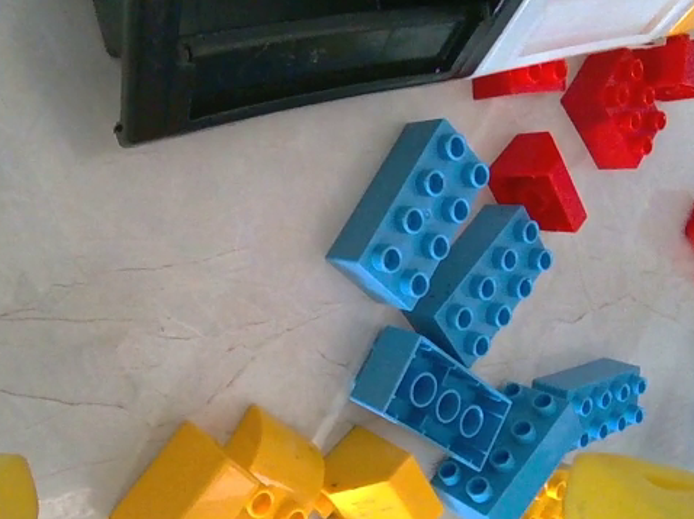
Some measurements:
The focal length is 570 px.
how far should the hand go to the side and up or down to be in front of the black rectangular plastic bin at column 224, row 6
Answer in cm. Left by 2.2 centimetres, then up by 6.8 centimetres
From this vantage point, how far off is the black rectangular plastic bin? Answer in cm. 17.3 centimetres
